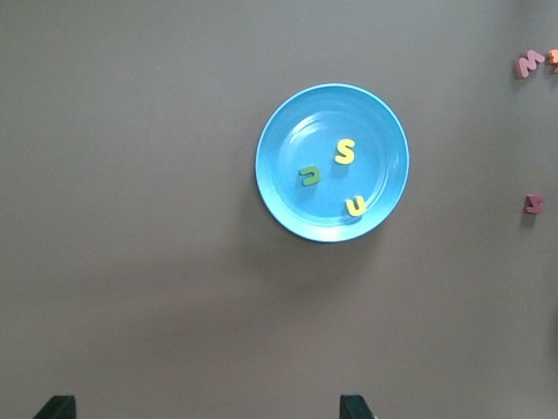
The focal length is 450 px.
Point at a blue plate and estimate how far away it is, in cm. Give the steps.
Location: (299, 128)
Opposite edges: (332, 84), (332, 242)
Size in pixels = 242 − 84 = 158 px
Physical size ≈ 19.8 cm
Distance = focal length × physical size ÷ size in pixels = 450 × 19.8 ÷ 158 = 56.4 cm
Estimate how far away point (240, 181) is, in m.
0.58
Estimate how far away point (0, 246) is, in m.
0.57
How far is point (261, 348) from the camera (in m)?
0.62
